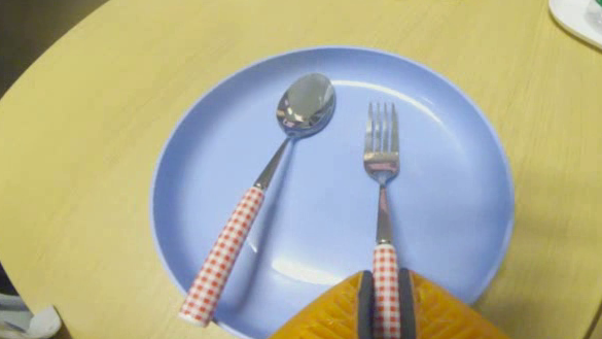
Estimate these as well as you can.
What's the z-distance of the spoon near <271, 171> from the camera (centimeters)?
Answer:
The spoon near <271, 171> sits about 20.2 centimeters away.
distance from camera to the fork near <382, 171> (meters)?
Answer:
I'd say 0.196 meters.
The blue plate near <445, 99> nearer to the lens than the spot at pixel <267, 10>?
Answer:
yes
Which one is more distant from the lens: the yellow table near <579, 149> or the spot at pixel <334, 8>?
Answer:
The spot at pixel <334, 8>, it's more distant.
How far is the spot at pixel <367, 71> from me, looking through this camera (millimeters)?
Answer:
It's roughly 227 millimeters from the lens.
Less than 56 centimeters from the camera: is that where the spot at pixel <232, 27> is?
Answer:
yes
